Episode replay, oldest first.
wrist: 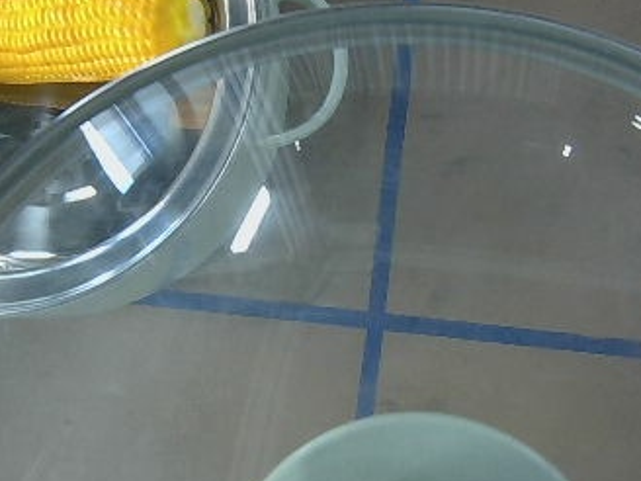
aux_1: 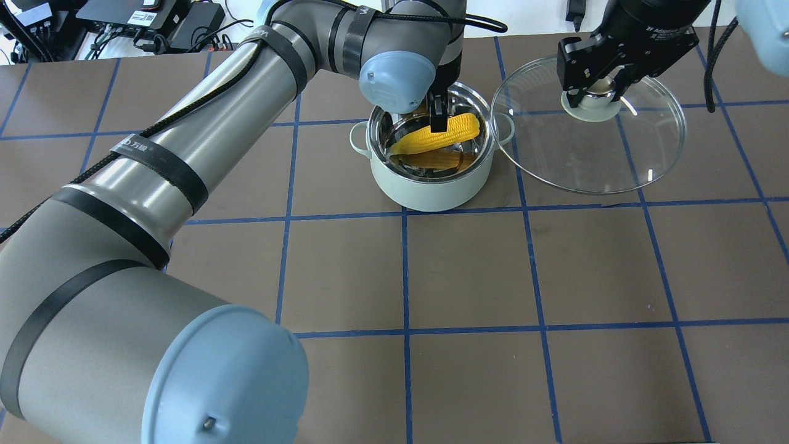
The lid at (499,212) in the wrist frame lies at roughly 47.6cm from the camera.
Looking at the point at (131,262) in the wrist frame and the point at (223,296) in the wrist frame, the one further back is the point at (223,296) in the wrist frame.
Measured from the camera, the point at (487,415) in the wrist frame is 49.9cm away.
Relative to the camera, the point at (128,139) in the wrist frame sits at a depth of 21.5cm.
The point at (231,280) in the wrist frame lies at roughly 46.9cm from the camera.
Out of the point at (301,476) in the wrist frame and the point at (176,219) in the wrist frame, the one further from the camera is the point at (176,219) in the wrist frame.
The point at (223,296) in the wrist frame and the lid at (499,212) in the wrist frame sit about 15.2cm from each other.
